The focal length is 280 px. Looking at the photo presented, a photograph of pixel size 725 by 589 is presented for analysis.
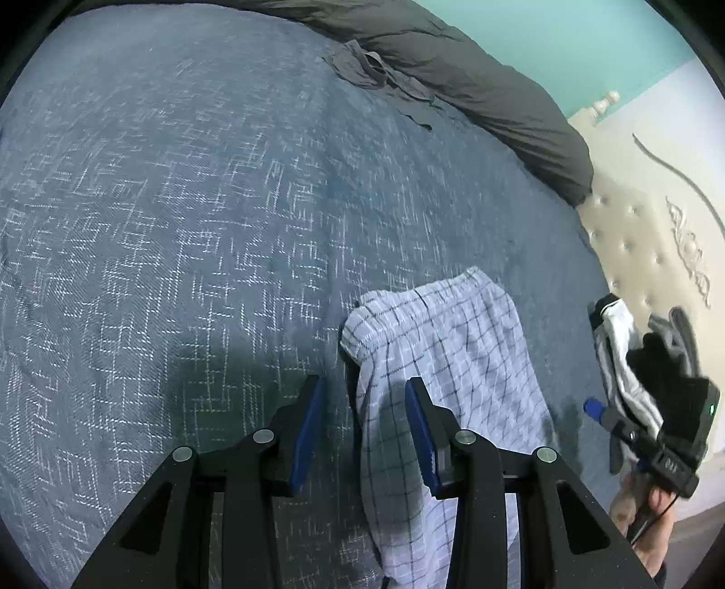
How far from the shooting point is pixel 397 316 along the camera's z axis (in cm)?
15.1

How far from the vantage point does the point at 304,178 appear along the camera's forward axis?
0.185m

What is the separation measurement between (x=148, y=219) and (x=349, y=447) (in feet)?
0.538

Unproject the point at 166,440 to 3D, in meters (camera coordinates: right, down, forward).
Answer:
(-0.086, 0.056, 0.088)

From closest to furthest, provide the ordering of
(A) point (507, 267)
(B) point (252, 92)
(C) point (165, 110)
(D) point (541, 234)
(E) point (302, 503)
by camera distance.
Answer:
(E) point (302, 503) < (C) point (165, 110) < (B) point (252, 92) < (A) point (507, 267) < (D) point (541, 234)

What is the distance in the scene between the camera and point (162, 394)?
94 mm

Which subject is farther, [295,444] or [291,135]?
[291,135]

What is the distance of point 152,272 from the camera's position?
10.7 cm

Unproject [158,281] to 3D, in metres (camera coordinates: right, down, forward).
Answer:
(-0.100, -0.014, 0.109)

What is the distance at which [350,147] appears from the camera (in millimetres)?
233

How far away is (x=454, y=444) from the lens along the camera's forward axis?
0.075 m

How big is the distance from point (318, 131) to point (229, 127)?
8.6 cm

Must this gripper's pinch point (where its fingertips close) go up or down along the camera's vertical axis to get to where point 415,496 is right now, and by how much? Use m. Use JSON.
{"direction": "down", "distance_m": 0.060}

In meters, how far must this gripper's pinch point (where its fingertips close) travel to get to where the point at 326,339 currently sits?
0.034

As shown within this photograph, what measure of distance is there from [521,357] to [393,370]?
155 millimetres

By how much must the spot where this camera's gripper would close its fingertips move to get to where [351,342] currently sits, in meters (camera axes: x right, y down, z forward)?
(-0.007, -0.018, 0.007)

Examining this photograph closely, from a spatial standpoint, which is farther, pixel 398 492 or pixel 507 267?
pixel 507 267

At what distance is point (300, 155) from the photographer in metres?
0.192

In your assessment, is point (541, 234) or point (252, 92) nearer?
point (252, 92)

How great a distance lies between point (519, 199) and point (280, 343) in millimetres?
559

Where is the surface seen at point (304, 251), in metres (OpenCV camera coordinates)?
(-0.036, -0.035, 0.162)

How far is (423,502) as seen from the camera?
0.392ft

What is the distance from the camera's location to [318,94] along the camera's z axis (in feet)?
0.817

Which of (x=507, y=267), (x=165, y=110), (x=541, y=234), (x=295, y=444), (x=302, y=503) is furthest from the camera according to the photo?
(x=541, y=234)

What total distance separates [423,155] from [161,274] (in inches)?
12.62

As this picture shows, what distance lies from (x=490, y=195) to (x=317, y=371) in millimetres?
392

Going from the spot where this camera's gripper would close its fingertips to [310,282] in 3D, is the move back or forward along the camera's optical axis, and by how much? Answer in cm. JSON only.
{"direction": "forward", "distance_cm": 2.6}
